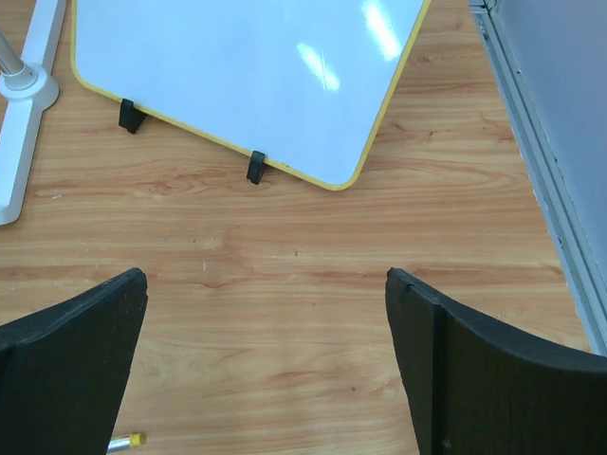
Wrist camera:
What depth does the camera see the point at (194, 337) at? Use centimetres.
36.6
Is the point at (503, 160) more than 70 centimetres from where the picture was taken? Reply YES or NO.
NO
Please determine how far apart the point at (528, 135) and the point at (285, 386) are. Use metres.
0.427
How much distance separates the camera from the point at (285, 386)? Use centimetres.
35.4
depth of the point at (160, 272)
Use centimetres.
39.0
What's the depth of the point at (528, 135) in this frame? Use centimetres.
52.5
